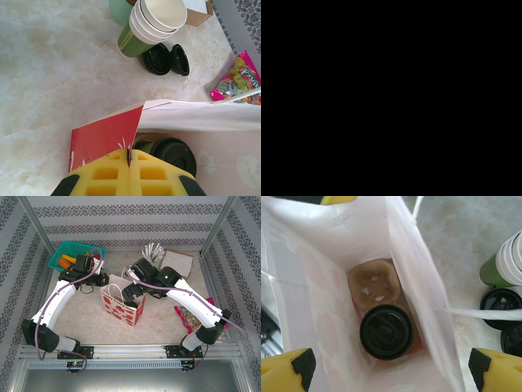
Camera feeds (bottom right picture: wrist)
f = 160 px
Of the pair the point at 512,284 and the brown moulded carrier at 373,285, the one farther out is the brown moulded carrier at 373,285.
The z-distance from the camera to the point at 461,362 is 355 mm.
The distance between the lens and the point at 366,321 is 258 mm.
